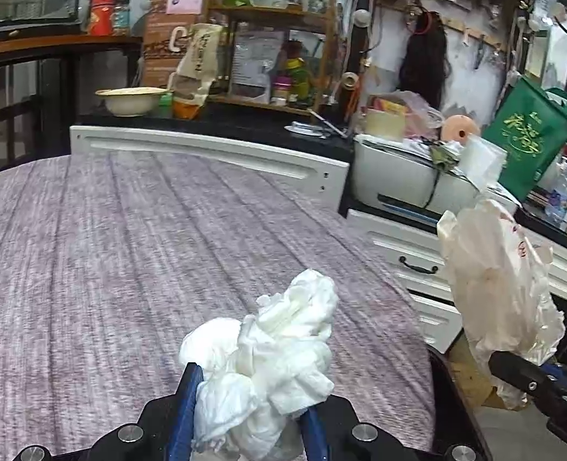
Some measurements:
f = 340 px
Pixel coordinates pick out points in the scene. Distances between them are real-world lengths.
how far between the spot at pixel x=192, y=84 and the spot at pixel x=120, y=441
around 86.0 centimeters
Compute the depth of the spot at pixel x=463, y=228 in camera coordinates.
around 19.9 centimeters
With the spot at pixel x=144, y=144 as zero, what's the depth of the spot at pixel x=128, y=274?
around -51.3 centimeters
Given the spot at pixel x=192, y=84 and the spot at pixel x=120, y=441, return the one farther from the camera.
the spot at pixel x=192, y=84
